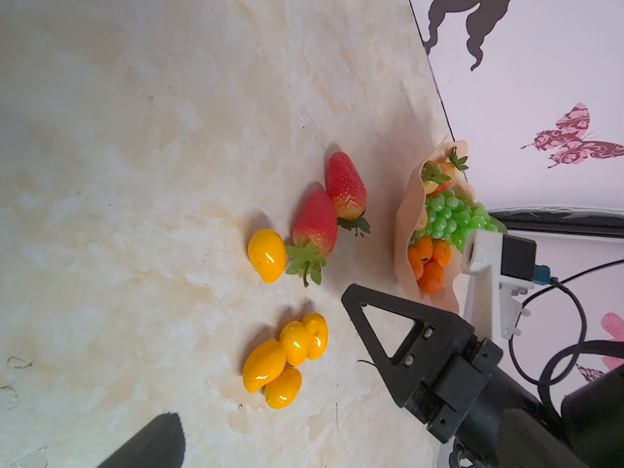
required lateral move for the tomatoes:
left
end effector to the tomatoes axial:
11.8 centimetres
